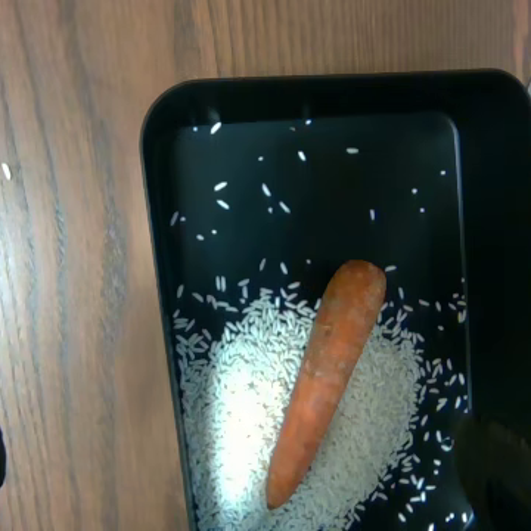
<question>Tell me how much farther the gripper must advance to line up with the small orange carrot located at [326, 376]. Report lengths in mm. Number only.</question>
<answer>110</answer>
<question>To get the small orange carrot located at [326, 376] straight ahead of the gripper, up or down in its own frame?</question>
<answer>down</answer>
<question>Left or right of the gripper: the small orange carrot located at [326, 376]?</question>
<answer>right</answer>
